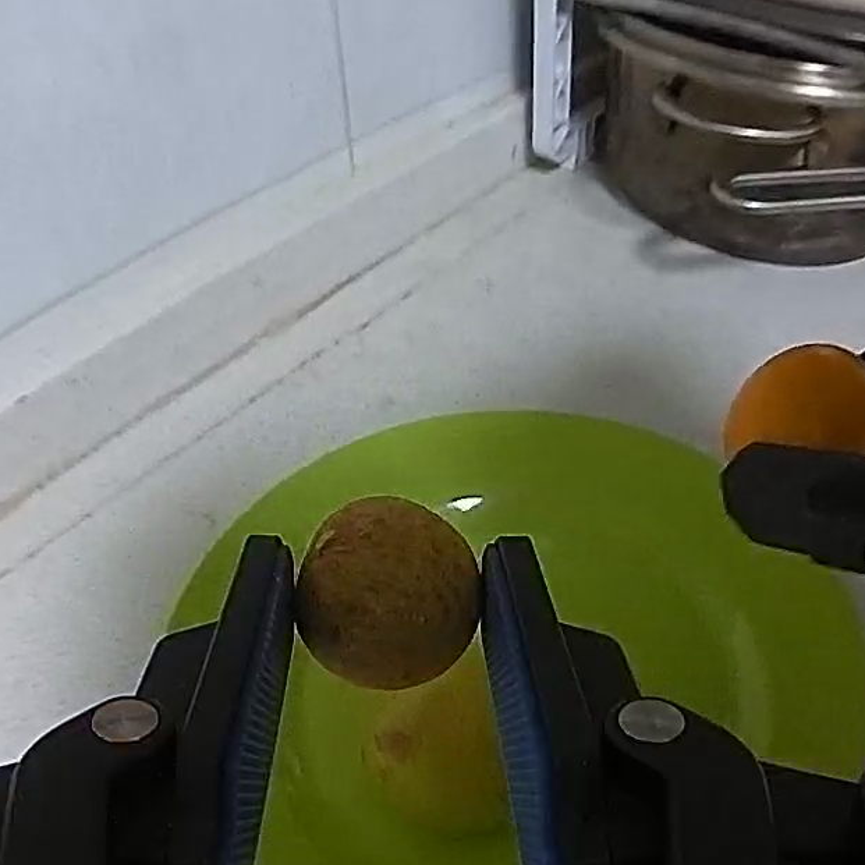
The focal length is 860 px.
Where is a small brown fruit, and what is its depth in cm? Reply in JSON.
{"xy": [392, 581], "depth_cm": 11.1}
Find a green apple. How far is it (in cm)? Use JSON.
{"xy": [431, 758], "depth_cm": 19.2}
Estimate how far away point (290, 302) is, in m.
0.41
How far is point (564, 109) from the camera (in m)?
0.47
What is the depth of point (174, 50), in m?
0.32
